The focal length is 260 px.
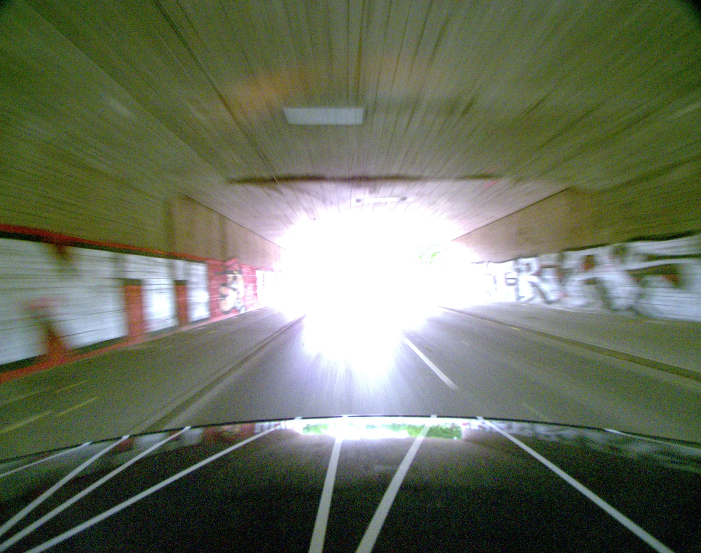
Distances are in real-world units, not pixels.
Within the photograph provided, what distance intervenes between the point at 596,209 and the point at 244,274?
14883 millimetres

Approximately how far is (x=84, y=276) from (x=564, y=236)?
14.8 meters

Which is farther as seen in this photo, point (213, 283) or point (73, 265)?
point (213, 283)

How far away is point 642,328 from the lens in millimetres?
7117

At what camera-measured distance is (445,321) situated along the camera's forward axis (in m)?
10.3

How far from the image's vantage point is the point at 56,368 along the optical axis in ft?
15.6

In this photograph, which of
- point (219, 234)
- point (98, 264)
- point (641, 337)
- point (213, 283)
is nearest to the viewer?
point (98, 264)

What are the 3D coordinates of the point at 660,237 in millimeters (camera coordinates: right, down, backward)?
(8318, -1022, -7261)

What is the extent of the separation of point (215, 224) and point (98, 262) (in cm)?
566

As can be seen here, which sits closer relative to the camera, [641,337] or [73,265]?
[73,265]

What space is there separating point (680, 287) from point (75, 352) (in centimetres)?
1406

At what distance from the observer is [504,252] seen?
47.2 ft

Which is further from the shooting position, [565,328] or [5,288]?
[565,328]

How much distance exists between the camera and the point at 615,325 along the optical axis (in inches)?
301

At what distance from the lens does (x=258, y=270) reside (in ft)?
52.5

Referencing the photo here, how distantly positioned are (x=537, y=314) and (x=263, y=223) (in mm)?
12603

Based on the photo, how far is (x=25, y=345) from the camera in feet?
14.2

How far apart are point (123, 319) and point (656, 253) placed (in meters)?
14.1

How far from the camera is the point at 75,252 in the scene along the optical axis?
17.3 feet

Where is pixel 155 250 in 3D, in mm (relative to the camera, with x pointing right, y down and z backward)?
(-5694, -747, -7557)

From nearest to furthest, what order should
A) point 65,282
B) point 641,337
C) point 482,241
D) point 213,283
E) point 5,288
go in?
1. point 5,288
2. point 65,282
3. point 641,337
4. point 213,283
5. point 482,241

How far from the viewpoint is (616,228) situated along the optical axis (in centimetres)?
849

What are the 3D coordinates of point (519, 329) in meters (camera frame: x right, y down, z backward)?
(5.08, 1.60, -7.95)
